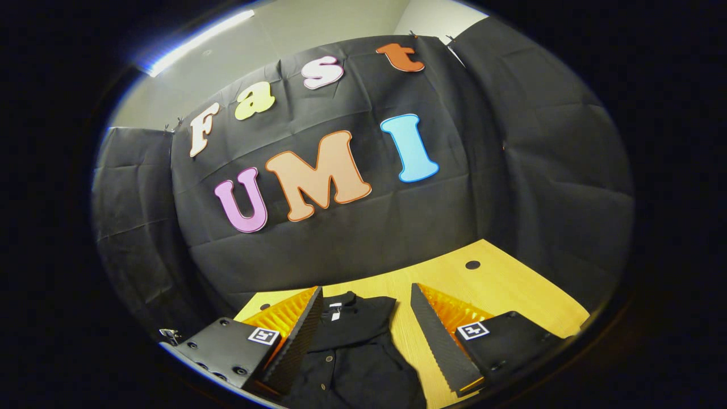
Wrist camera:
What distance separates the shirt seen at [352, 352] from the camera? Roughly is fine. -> About 12 in
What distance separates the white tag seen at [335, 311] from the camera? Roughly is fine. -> About 20 in
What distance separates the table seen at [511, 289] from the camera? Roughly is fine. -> About 13 in
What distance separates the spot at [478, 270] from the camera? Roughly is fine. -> About 20 in
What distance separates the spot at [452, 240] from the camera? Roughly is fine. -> About 28 in
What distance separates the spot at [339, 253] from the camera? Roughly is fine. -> About 29 in
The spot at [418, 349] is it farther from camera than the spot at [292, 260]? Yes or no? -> No
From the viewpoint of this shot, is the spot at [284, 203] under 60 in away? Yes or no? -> Yes
